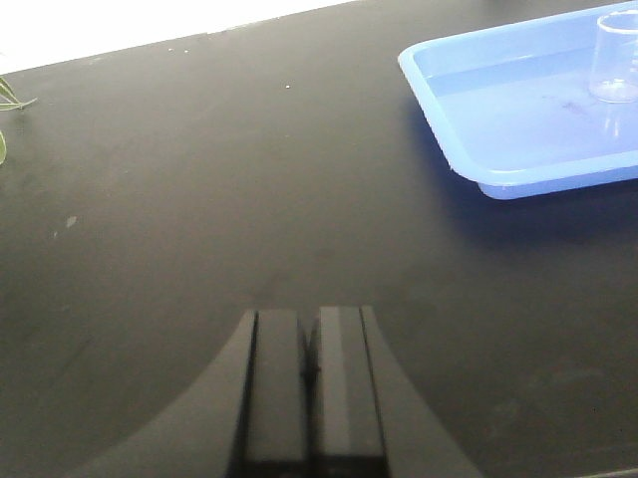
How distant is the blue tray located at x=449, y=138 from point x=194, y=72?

16.8 inches

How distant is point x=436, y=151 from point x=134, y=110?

14.9 inches

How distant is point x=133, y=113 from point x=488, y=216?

17.3 inches

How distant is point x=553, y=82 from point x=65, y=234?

17.2 inches

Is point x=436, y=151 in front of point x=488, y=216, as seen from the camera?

no

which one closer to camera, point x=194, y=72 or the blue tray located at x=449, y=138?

the blue tray located at x=449, y=138

